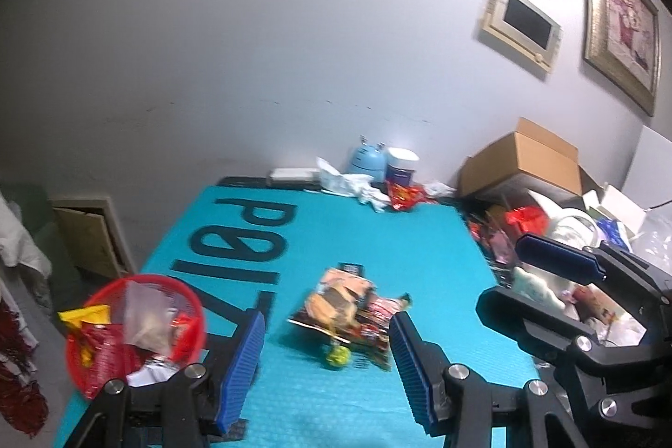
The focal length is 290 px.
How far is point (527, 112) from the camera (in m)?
0.550
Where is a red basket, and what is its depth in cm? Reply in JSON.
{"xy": [191, 342], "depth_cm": 24.8}
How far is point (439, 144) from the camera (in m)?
0.629
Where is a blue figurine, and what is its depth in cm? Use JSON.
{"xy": [370, 159], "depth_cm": 59.6}
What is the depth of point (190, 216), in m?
0.511
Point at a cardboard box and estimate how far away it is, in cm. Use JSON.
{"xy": [530, 157], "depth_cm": 43.9}
